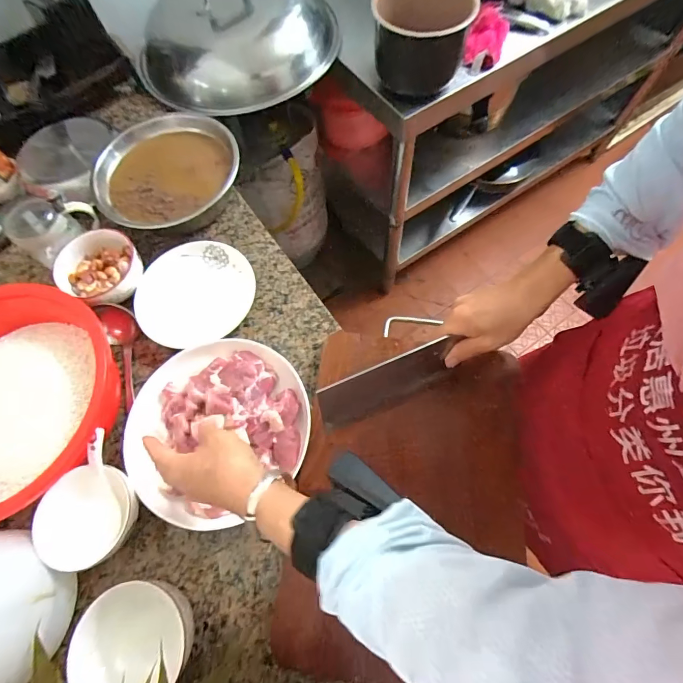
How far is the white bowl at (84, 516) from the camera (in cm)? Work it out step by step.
Endpoints: (85, 465), (85, 570)
Real span ≈ 12.0 cm
Span in the image = 570 − 465 = 105 px
Focal length ≈ 380 px
Depth = focal length × real span / span in the image = 380 × 12.0 / 105 = 43.4 cm
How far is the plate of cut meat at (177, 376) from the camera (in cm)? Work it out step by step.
Endpoints: (220, 339), (220, 530)
Real span ≈ 23.7 cm
Span in the image = 530 − 339 = 191 px
Depth = focal length × real span / span in the image = 380 × 23.7 / 191 = 47.2 cm
